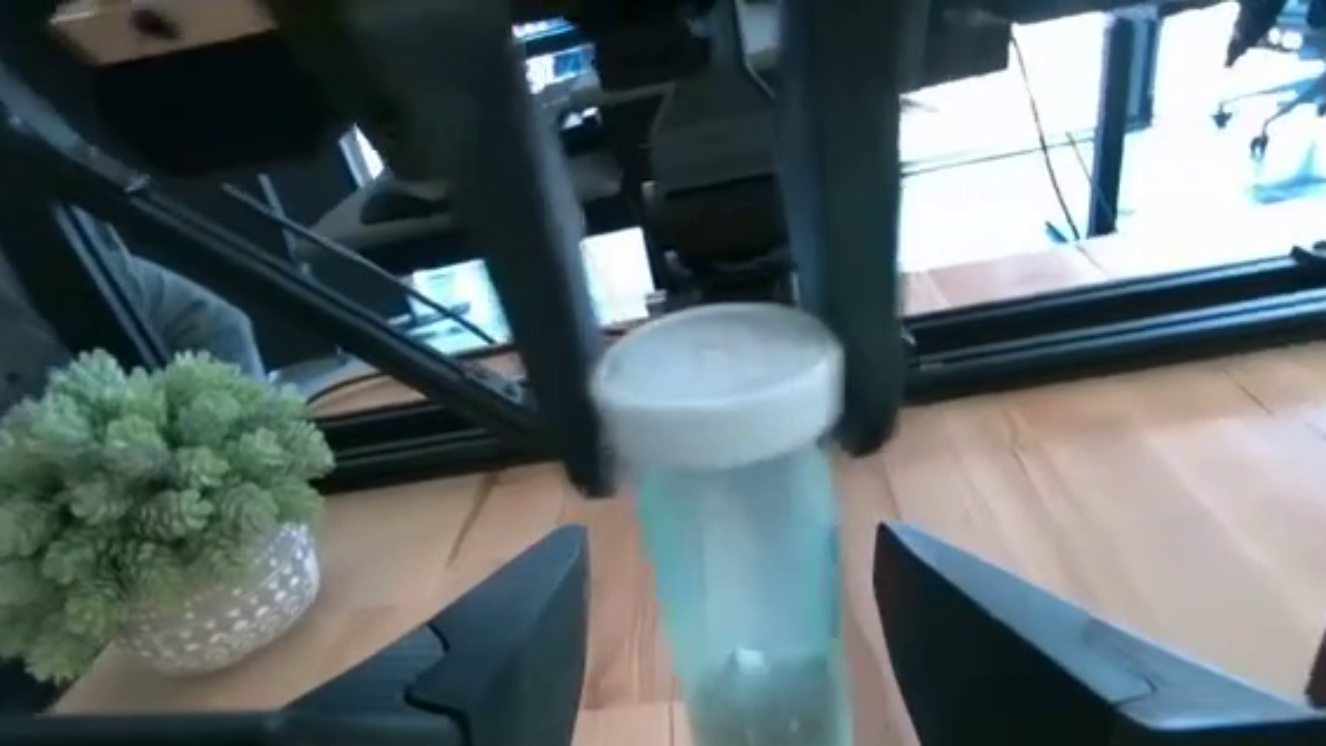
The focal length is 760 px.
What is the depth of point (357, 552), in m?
0.420
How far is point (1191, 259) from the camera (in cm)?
48.0
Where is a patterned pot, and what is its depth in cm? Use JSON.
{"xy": [191, 641], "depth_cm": 33.3}
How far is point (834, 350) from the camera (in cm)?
8.2
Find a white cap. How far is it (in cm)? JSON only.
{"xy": [716, 388], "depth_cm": 7.5}
